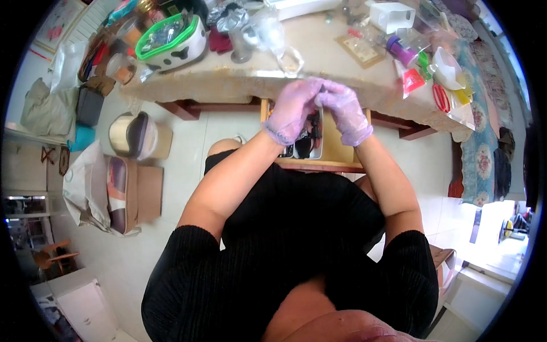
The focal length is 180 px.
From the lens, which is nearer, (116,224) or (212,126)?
(116,224)

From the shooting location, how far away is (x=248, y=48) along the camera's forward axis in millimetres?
352

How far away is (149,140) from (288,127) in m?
0.691

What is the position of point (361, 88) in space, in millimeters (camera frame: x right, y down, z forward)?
(238, -205, 383)

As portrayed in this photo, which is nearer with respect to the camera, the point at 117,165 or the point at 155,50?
the point at 155,50

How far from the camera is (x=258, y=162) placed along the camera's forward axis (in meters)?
0.312

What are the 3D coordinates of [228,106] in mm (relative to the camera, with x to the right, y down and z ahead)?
(-228, -330, 902)

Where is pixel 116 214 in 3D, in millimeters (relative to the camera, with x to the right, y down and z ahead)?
(-670, 209, 520)

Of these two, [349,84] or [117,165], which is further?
[117,165]

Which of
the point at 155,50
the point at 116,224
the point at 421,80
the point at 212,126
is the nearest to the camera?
the point at 155,50

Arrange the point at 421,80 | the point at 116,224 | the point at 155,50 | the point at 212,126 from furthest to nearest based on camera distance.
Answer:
the point at 212,126
the point at 116,224
the point at 421,80
the point at 155,50

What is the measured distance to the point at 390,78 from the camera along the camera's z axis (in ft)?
1.109

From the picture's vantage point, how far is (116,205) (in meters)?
0.520

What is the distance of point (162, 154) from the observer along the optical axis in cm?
86.2

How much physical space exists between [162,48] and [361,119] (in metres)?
0.444

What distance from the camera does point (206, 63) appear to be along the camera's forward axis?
0.374 meters

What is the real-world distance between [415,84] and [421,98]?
0.050 m

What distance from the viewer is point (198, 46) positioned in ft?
1.057

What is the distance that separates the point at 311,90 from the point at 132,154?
72.3 cm

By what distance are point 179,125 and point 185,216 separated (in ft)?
2.515

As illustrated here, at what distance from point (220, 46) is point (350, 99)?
324 millimetres

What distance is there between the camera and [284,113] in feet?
0.936

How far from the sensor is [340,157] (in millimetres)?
640
